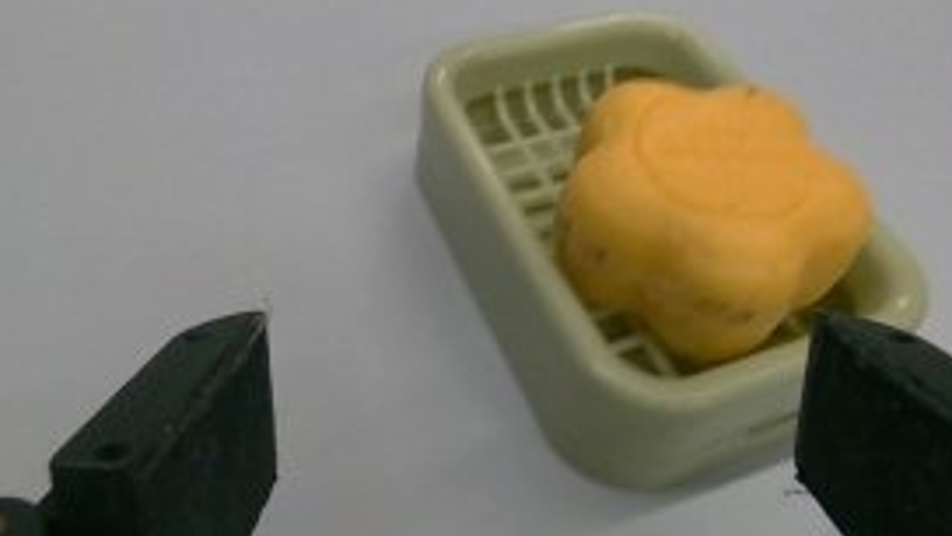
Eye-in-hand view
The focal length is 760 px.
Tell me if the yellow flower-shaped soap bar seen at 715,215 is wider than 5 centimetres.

Yep

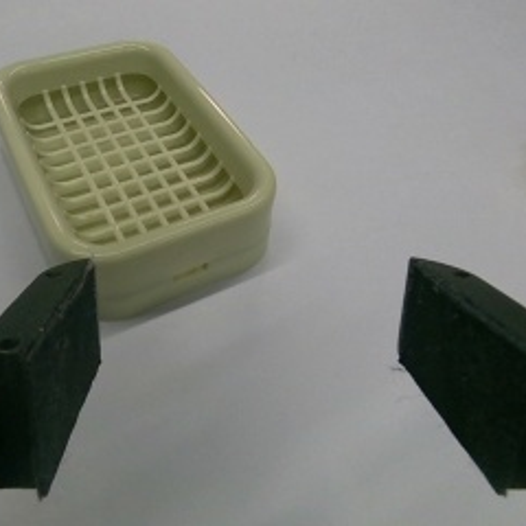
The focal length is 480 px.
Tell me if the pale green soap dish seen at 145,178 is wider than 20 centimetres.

Nope

